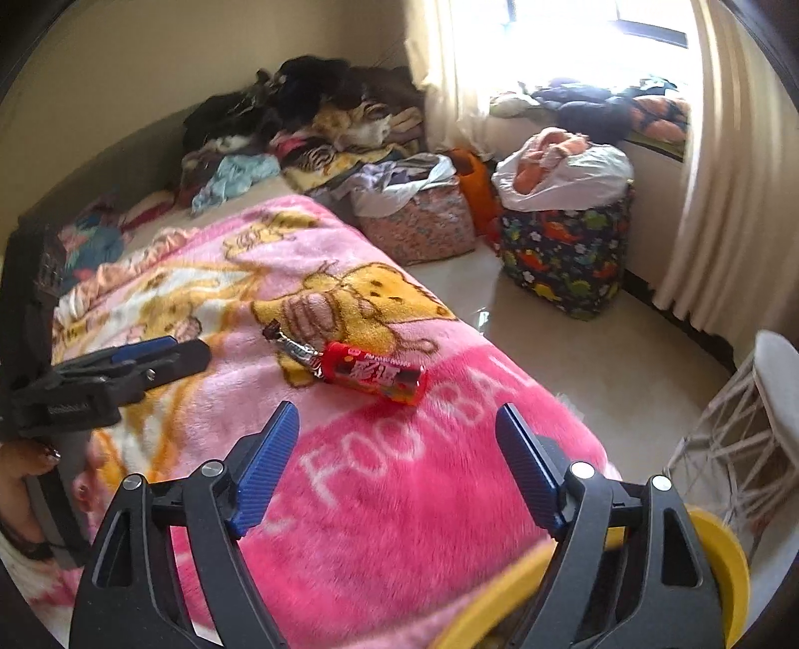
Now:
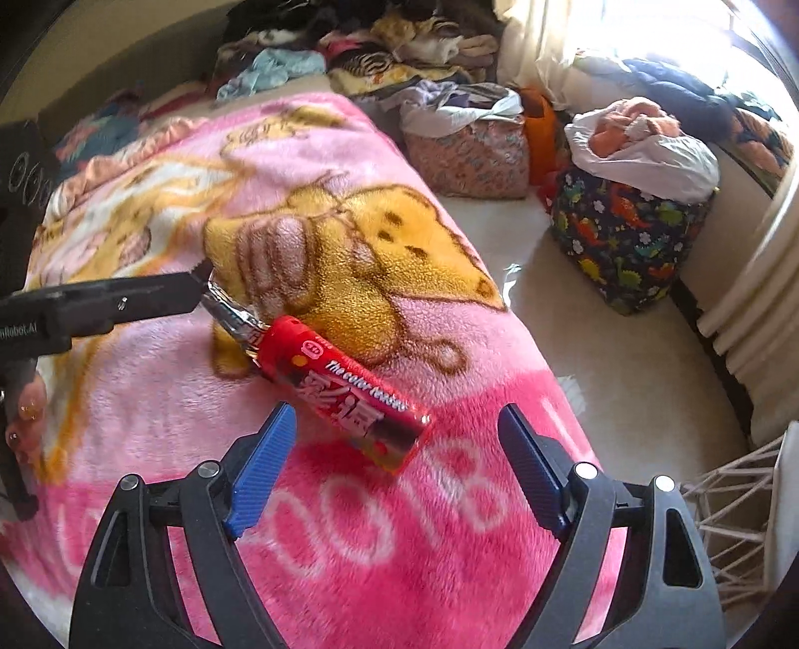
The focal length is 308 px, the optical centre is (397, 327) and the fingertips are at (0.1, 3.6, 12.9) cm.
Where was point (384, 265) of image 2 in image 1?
[379, 309]
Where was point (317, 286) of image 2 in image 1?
[343, 327]
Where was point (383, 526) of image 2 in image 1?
[415, 437]
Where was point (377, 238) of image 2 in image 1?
[371, 296]
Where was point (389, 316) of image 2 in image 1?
[389, 333]
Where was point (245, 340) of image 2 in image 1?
[308, 363]
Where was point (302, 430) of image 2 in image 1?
[354, 401]
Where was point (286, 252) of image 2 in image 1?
[319, 313]
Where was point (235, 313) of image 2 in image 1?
[301, 348]
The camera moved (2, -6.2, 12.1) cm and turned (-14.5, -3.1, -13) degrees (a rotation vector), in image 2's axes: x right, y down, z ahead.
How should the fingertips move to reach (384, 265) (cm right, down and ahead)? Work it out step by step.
Same point in image 1: (379, 309)
Lens distortion: small
Corrected for the turn = (379, 309) rotated by (14.5, 3.1, 13) degrees = (409, 227)
Parallax in y = 227 - 265 = -38 px
Pixels from centre = 227 - 327 = -100 px
Depth = (focal length * move down - pixels from centre * move ahead) / parallax = (308 * (-6.2) - (-100) * 12.1) / (-38) = (-1909.6 - (-1210)) / (-38) = -699.6 / (-38) = 18.4 cm
Right of the camera = (x - centre x) * depth / focal length = (384 - 397) * 18.4 / 308 = -0.8 cm
Down from the camera = (y - centre y) * depth / focal length = (265 - 327) * 18.4 / 308 = -3.7 cm
From the fingertips = (right, down, depth) - fingertips = (-0.8, -3.7, 18.4) - (0.1, 3.6, 12.9) = (-0.9, -7.3, 5.5) cm
Between the fingers? no
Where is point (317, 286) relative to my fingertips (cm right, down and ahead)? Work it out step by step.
Same point in image 1: (343, 327)
Lens distortion: small
Corrected for the turn = (343, 327) rotated by (14.5, 3.1, 13) degrees = (369, 237)
Parallax in x = 369 - 317 = 52 px
Pixels from centre = 369 - 397 = -28 px
Depth = (focal length * move right - pixels from centre * move ahead) / parallax = (308 * 2 - (-28) * 12.1) / 52 = (616 - (-338.8)) / 52 = 954.8 / 52 = 18.4 cm
Right of the camera: about -5.0 cm
Down from the camera: about -2.6 cm
From the fingertips = (right, down, depth) - fingertips = (-5.0, -2.6, 18.4) - (0.1, 3.6, 12.9) = (-5.1, -6.2, 5.5) cm
Between the fingers? no
